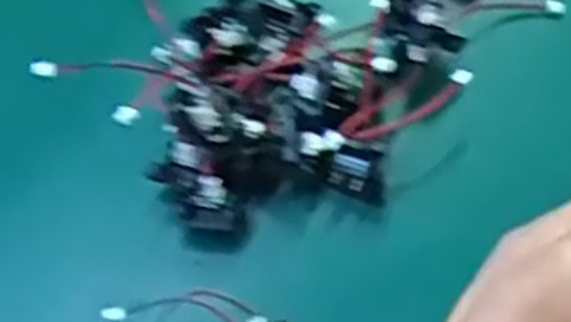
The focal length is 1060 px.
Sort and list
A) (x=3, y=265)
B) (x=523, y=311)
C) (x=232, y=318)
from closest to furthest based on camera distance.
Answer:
(x=523, y=311), (x=232, y=318), (x=3, y=265)

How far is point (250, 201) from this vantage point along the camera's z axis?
1.128ft

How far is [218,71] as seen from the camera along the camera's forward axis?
35.4 centimetres

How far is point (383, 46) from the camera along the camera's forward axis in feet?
1.169

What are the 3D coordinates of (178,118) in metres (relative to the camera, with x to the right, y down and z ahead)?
(-0.034, -0.013, 0.337)

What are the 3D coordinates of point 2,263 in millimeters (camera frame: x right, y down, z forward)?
(-91, 33, 347)

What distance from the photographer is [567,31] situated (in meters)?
0.368

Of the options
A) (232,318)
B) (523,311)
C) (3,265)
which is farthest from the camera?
(3,265)

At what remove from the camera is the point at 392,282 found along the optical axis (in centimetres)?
34.1

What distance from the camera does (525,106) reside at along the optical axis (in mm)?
357

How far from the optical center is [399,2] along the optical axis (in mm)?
354

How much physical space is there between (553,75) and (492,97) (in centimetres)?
2.3

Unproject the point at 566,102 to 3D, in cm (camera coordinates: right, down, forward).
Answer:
(9.5, -2.0, 35.6)

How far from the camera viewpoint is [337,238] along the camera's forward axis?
34.3 cm

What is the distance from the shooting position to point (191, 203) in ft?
1.101

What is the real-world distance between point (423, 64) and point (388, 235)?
0.060m

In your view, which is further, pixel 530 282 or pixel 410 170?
pixel 410 170

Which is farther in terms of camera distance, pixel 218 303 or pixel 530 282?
pixel 218 303

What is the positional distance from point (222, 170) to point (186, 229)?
0.022 meters

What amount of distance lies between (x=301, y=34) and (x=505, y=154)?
0.259ft

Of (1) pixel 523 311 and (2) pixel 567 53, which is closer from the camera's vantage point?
(1) pixel 523 311

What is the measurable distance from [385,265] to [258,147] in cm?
5.6

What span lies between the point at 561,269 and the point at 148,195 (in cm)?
17.2
